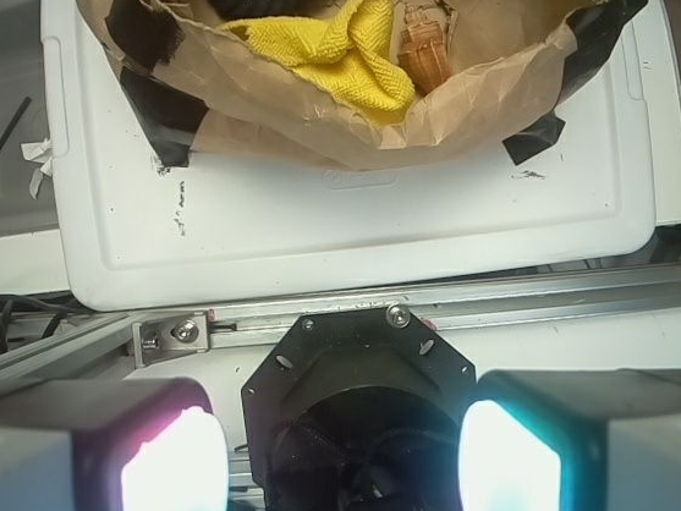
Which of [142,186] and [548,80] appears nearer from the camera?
[548,80]

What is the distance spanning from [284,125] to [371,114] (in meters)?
0.095

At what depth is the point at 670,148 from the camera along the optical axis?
285mm

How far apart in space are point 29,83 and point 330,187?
317 mm

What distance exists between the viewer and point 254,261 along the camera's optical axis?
282mm

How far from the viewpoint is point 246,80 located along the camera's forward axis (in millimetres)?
153

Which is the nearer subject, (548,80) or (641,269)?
(548,80)

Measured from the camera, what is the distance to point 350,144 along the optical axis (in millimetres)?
174

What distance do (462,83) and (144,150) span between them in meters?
0.220

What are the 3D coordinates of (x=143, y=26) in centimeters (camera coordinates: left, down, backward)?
(7.5, -8.8, -14.6)

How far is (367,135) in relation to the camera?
168 millimetres

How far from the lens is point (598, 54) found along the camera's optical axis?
0.558 ft

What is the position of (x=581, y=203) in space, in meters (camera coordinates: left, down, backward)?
(-0.169, -0.037, -0.283)

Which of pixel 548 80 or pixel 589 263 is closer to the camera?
pixel 548 80

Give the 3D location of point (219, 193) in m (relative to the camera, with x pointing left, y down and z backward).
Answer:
(0.085, -0.044, -0.281)

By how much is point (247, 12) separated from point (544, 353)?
30.8 cm

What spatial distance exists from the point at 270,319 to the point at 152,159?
14.2cm

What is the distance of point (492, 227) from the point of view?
0.282 meters

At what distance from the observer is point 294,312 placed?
0.937 ft

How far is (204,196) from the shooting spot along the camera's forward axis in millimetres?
281

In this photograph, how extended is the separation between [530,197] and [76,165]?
1.069 ft
